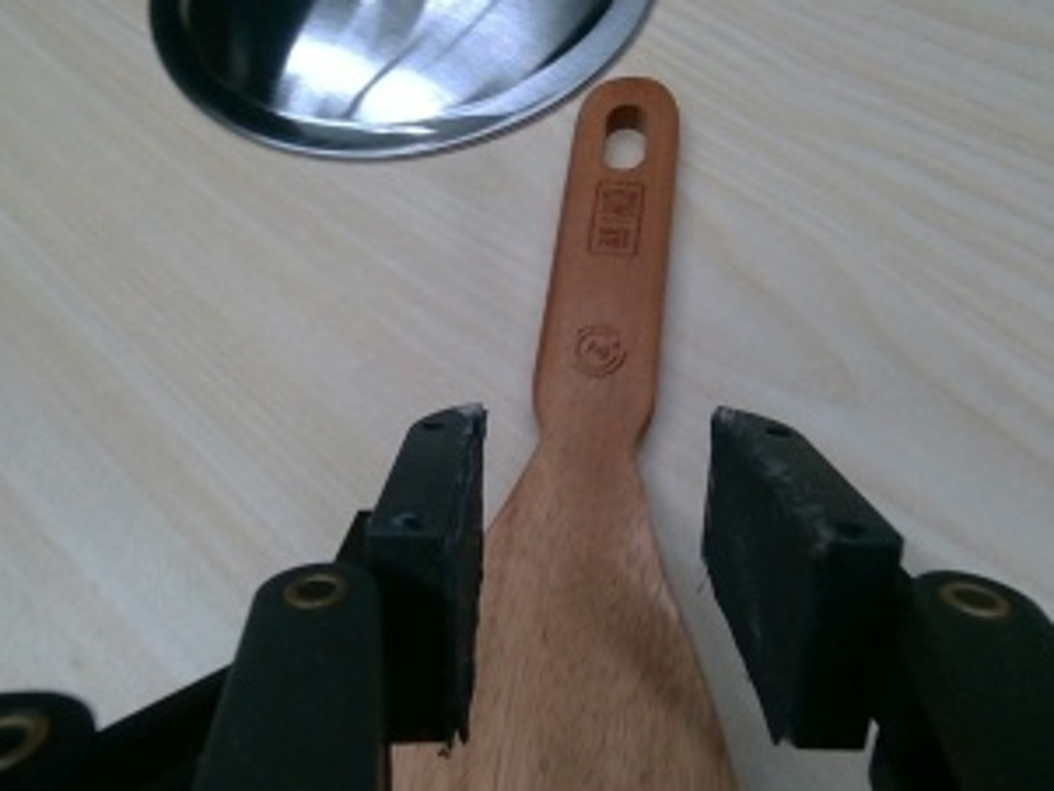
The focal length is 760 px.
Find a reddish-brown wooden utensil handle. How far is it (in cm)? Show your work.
Location: (607, 292)
Edges: (558, 253), (666, 265)
Apparent size = sqrt((666 - 558)^2 + (265 - 253)^2) = 109 px
Actual size ≈ 2.4 cm
Distance from the camera = focal length * actual size / apparent size = 760 * 2.4 / 109 = 16.7 cm
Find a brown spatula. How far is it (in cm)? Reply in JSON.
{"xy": [597, 750], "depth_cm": 12.8}
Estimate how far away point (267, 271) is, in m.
0.184
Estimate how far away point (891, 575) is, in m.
0.068
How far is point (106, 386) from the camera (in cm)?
17.6
